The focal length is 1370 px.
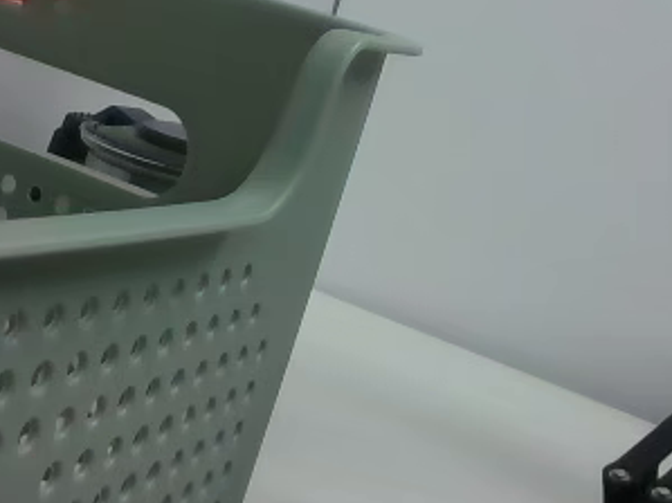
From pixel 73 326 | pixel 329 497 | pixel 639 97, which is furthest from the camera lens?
pixel 639 97

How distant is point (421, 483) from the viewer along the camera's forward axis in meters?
0.60

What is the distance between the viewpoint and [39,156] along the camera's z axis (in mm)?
397

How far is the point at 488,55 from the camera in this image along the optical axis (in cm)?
85.1

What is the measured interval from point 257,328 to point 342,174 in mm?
43

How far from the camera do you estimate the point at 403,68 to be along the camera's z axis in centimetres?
86.9

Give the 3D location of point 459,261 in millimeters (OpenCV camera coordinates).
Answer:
(78, 6, 871)

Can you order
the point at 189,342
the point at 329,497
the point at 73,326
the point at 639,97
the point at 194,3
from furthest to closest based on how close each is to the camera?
the point at 639,97 → the point at 329,497 → the point at 194,3 → the point at 189,342 → the point at 73,326

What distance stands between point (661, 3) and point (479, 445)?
1.004 feet

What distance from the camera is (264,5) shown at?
1.169 ft

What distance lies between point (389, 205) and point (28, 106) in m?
0.30

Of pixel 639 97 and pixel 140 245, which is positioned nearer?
pixel 140 245

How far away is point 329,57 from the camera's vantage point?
274 mm

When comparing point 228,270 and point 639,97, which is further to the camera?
point 639,97

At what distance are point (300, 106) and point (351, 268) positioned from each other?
0.62m

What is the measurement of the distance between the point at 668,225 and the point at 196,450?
58.5 centimetres

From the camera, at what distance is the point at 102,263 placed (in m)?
0.22

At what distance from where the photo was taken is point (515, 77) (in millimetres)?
847

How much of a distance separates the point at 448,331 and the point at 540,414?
135 mm

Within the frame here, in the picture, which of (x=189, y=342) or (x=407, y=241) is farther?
(x=407, y=241)

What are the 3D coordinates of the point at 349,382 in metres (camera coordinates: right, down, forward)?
(0.007, 0.068, 0.711)

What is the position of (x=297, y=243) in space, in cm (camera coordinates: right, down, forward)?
(-0.9, -0.2, 30.4)

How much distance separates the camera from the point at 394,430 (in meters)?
0.66
